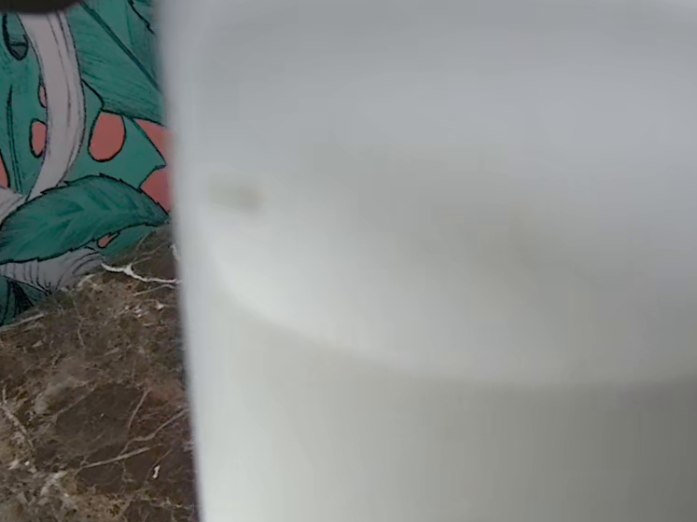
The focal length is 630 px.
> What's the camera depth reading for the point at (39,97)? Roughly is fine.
about 651 mm
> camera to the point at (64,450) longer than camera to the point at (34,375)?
no
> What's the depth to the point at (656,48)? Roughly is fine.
about 38 mm
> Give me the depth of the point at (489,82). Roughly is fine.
about 39 mm
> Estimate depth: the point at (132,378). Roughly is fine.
about 474 mm
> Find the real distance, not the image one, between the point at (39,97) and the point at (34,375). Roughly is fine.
about 261 mm
